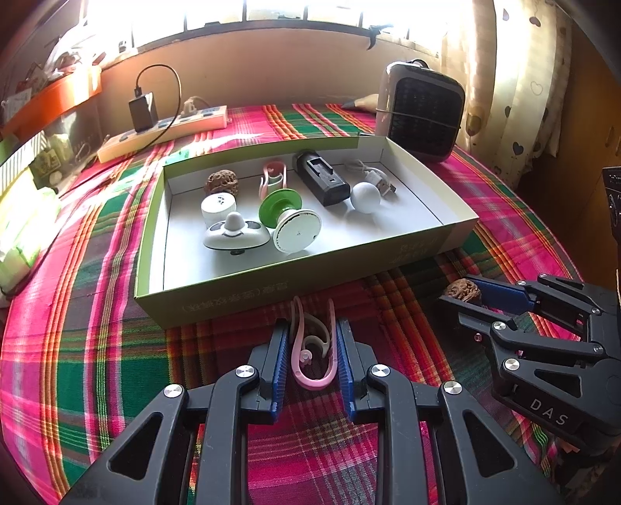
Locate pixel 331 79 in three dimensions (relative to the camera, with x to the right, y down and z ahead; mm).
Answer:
(52, -454, 460)

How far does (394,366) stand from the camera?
12.0 cm

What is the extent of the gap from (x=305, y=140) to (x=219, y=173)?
91mm

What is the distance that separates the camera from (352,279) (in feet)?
0.492

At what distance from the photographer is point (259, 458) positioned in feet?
0.280

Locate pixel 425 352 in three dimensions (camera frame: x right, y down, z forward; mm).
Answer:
(69, 53, 126)

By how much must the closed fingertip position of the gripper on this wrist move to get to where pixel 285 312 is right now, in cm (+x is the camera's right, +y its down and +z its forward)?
(-1.4, -0.7, 0.8)

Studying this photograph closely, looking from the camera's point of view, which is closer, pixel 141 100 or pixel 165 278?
pixel 165 278

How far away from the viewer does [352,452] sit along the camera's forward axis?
90mm

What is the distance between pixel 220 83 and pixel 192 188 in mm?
410

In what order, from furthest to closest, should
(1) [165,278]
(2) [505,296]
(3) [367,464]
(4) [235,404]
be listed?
(1) [165,278] > (2) [505,296] > (3) [367,464] > (4) [235,404]

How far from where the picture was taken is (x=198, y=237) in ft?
0.553

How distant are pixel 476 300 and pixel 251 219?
0.173m

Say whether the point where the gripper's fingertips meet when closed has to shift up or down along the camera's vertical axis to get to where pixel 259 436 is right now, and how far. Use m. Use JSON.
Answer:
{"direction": "down", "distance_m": 0.049}

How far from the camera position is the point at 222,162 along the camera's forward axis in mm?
199

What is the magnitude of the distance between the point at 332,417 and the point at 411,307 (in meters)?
0.085

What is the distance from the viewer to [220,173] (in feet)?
0.583

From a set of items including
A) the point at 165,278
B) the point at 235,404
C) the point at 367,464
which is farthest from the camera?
the point at 165,278

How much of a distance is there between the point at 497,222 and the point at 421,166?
4.95 inches

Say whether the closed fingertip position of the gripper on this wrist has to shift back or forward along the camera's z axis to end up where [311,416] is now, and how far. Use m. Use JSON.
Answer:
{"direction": "back", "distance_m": 0.029}

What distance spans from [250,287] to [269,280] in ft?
0.035

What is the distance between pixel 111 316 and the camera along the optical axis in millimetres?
122

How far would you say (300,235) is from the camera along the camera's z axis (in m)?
0.154

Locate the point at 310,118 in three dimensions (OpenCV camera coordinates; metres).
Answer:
(-0.001, -0.263, 0.375)

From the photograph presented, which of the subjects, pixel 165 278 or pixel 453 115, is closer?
pixel 165 278

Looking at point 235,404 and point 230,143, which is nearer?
point 235,404

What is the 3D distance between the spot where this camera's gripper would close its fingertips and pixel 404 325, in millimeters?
59
